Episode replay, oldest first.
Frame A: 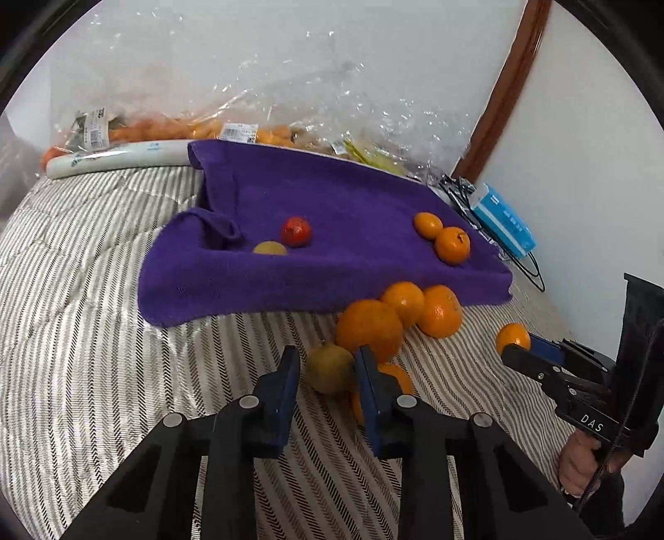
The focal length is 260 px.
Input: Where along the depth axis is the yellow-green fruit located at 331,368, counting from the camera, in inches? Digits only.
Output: 4.7
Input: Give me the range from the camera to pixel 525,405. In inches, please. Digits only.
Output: 6.5
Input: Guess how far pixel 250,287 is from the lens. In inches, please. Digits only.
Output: 5.5
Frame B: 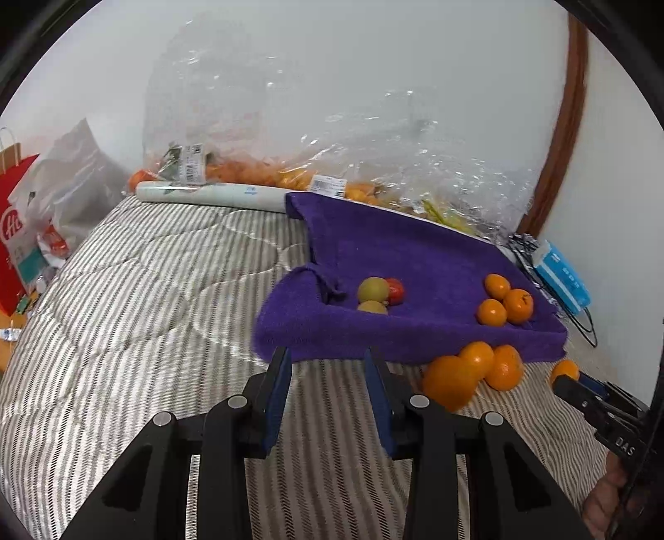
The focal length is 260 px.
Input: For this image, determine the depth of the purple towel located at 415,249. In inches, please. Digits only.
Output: 13.0
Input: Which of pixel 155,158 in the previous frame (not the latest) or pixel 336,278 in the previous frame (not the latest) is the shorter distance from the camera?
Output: pixel 336,278 in the previous frame (not the latest)
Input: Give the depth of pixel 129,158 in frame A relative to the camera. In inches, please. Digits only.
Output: 8.0
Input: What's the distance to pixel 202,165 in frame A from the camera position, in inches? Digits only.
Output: 7.3
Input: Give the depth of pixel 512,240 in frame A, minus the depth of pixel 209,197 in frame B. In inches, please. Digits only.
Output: 4.4
